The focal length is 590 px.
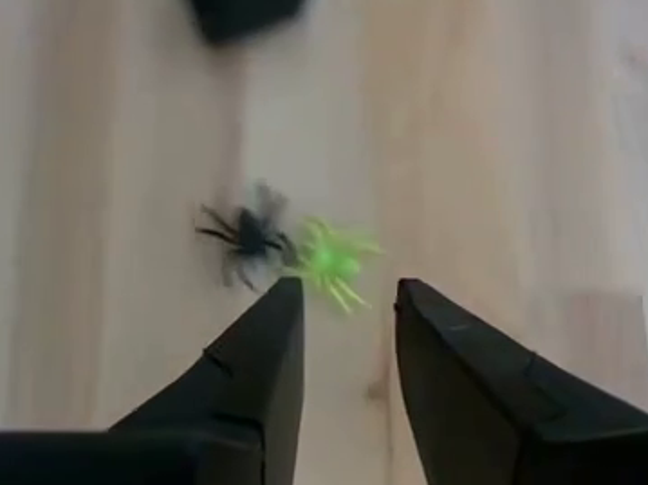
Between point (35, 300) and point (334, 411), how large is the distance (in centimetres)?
9.7

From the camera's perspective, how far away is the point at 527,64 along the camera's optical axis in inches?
8.35

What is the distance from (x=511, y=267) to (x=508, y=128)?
49 mm

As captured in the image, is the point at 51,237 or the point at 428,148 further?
the point at 428,148

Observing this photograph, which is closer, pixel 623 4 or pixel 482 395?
pixel 482 395

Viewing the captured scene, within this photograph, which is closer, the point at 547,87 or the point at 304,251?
the point at 304,251

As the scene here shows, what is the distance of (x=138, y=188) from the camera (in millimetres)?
186

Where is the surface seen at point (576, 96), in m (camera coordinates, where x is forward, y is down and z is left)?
(0.212, -0.053, -0.091)

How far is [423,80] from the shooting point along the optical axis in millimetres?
206

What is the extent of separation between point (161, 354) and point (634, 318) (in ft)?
0.504

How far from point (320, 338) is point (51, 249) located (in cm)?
8.7

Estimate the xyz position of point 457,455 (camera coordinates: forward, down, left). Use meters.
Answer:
(0.080, 0.028, -0.018)

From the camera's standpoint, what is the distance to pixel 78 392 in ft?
0.565

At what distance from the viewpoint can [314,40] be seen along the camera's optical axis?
8.01 inches

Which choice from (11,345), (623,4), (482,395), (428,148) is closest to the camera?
(482,395)

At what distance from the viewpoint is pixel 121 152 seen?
18.7cm

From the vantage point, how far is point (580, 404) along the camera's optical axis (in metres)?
0.065

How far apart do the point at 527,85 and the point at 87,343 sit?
17.2cm

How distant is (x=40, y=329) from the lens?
174mm

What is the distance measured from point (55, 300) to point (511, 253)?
0.478ft

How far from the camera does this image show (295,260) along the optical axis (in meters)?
0.187

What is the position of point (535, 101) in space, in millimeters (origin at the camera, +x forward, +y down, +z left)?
(209, -50, -75)

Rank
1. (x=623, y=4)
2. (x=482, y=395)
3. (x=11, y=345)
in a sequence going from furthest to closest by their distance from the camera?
(x=623, y=4) > (x=11, y=345) > (x=482, y=395)
